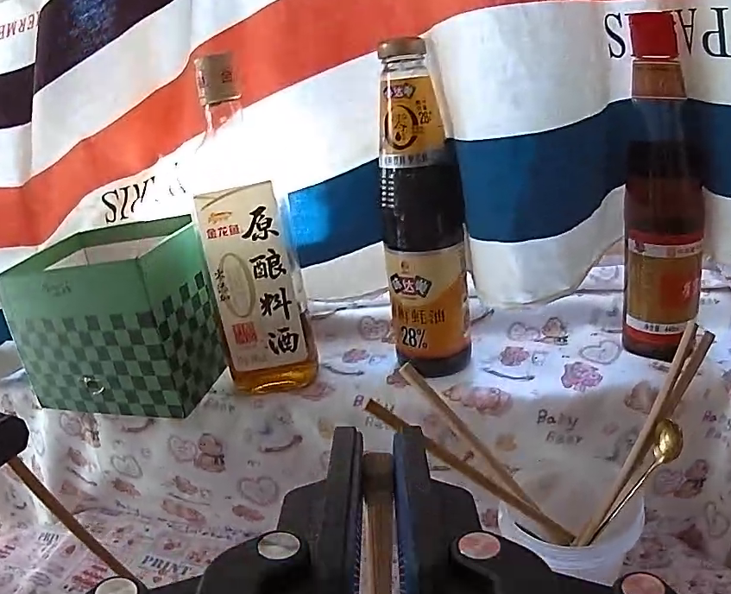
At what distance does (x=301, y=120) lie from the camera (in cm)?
37.1

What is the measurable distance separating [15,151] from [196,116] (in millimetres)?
230

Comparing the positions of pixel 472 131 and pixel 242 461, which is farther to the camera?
pixel 242 461

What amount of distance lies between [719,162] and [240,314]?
356 mm

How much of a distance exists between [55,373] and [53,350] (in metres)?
0.025

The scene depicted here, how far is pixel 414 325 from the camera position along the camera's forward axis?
38.0 cm

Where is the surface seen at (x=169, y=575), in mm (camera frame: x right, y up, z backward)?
(-174, -244, -398)

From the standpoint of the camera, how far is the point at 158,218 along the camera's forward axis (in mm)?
454

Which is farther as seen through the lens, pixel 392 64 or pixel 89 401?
pixel 89 401

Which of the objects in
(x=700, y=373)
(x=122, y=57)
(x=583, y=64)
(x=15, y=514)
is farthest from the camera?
(x=15, y=514)

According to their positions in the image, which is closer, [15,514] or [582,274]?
[582,274]

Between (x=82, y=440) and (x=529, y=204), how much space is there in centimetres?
43.9

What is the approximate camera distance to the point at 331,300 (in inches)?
17.70

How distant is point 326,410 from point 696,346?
0.264m

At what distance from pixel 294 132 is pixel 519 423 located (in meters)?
0.264

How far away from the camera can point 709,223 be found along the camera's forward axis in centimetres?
31.7

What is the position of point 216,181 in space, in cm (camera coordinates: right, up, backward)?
(-10.3, 7.9, -34.8)

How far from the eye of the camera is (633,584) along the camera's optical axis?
6.1 centimetres

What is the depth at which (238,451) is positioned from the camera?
1.322ft

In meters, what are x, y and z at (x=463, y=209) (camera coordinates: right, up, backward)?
(0.067, 0.060, -0.357)

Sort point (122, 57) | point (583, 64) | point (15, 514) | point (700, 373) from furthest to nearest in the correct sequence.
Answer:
point (15, 514), point (122, 57), point (700, 373), point (583, 64)

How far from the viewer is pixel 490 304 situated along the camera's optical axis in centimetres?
34.1

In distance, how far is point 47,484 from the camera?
47.1 cm
